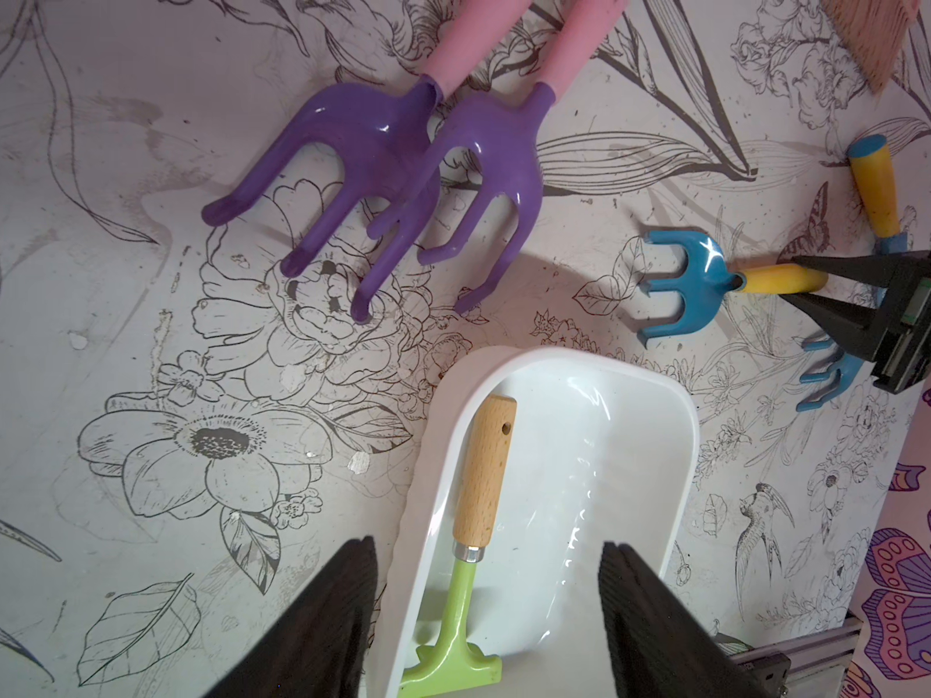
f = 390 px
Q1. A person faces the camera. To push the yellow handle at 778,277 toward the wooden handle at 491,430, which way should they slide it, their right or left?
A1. right

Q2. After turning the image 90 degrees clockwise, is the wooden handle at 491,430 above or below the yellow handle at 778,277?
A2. above

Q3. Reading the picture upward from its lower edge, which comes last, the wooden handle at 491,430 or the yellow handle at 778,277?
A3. the yellow handle

